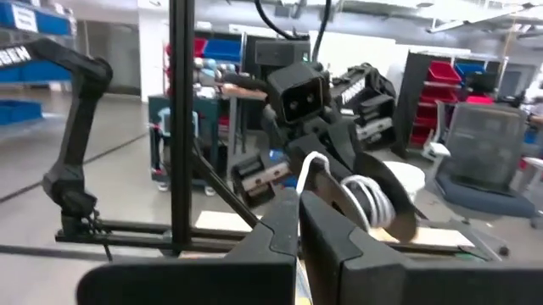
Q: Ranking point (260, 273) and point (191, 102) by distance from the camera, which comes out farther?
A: Point (191, 102)
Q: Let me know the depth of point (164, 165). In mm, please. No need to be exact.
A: 2493 mm
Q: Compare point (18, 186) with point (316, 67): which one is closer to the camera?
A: Point (316, 67)
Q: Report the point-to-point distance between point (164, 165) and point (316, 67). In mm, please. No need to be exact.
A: 2468 mm
